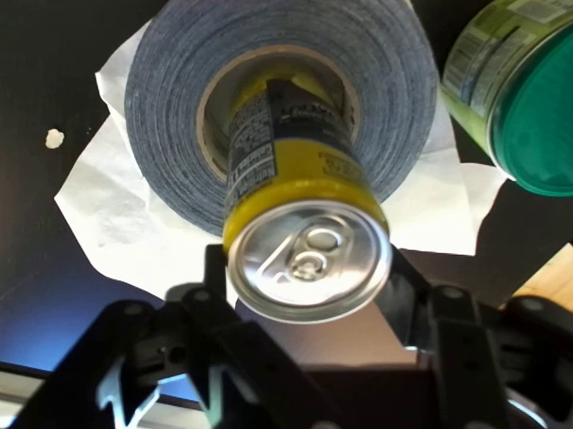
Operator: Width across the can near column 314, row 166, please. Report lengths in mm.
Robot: 48mm
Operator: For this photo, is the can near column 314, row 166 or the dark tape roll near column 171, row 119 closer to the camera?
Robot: the can
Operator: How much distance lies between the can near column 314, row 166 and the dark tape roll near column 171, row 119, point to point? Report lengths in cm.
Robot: 10.8cm
